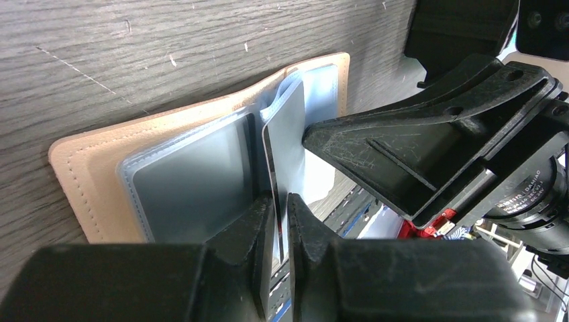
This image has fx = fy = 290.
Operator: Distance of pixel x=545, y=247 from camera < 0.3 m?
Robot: yes
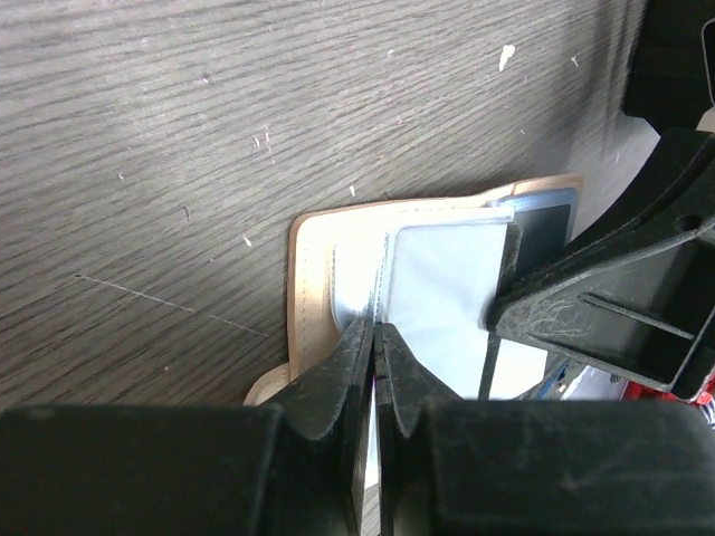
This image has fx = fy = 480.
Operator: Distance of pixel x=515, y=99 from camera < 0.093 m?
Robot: no
